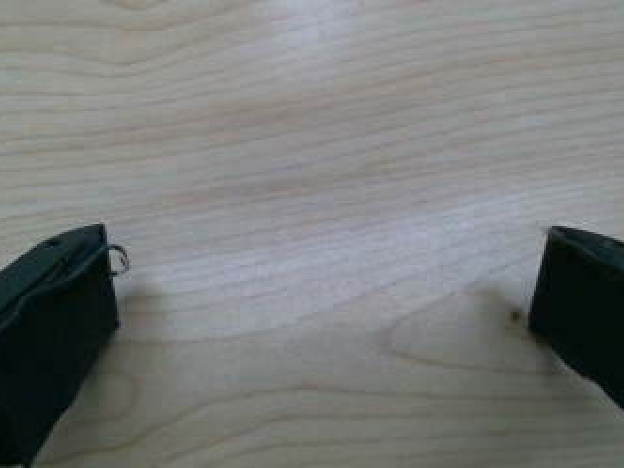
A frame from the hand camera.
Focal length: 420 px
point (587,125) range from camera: 6.1 inches
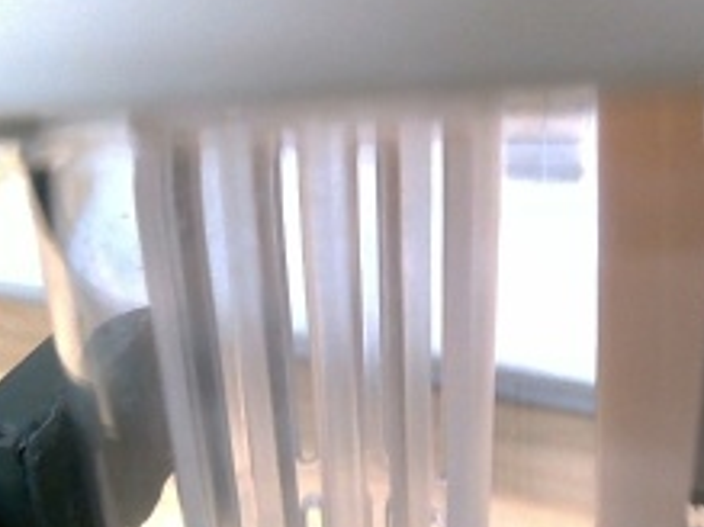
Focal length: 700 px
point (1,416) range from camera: 2.9 inches
